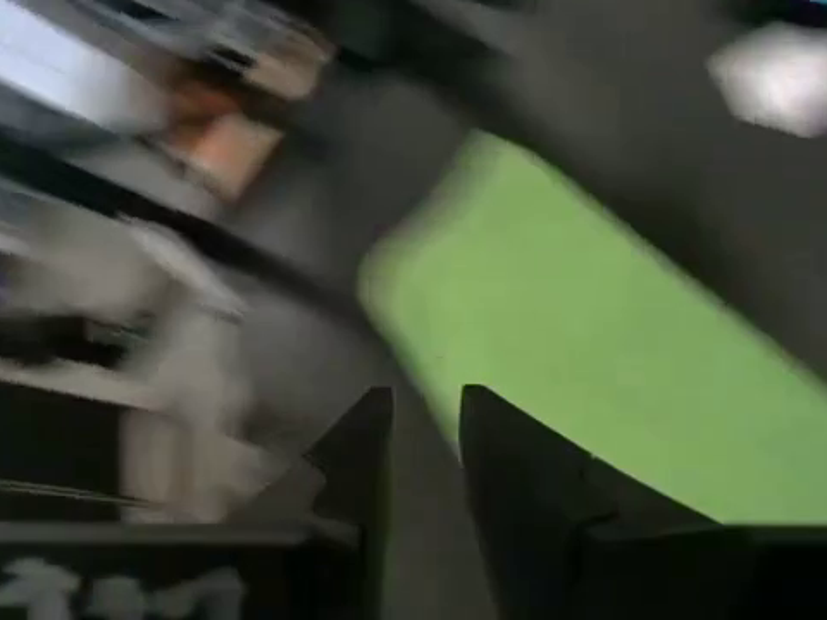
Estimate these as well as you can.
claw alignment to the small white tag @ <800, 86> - 0.198 m right / 0.064 m up
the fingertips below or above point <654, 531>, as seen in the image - above
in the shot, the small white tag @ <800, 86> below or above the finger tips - above
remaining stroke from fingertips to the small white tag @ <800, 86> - 0.196 m
